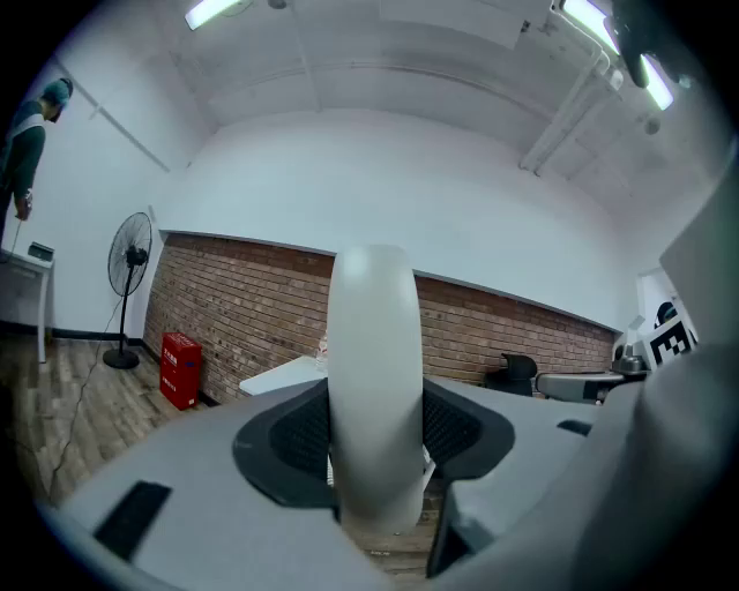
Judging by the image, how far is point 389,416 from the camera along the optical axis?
7.2 centimetres

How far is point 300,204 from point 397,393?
1.356 meters

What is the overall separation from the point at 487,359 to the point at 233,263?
2.096 meters

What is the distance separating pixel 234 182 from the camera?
1.210 m

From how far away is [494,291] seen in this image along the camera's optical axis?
1.002 m

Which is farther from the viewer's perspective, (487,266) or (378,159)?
(378,159)

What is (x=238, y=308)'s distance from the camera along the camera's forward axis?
1.162 metres

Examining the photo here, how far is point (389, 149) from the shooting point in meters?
1.172

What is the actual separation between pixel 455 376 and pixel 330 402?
122.2 cm

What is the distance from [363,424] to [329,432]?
22 millimetres

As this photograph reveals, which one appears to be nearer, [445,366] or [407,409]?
[407,409]

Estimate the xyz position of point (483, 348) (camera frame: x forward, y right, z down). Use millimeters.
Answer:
(1060, 772, 369)

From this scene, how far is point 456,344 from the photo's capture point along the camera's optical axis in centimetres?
107.2

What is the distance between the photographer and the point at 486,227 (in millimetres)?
1034

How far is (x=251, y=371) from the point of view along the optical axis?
1.081 meters

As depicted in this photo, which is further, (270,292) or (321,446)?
(270,292)

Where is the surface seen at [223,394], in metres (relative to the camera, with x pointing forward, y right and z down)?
(1.054, -1.207, 0.813)

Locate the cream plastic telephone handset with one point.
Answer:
(373,380)
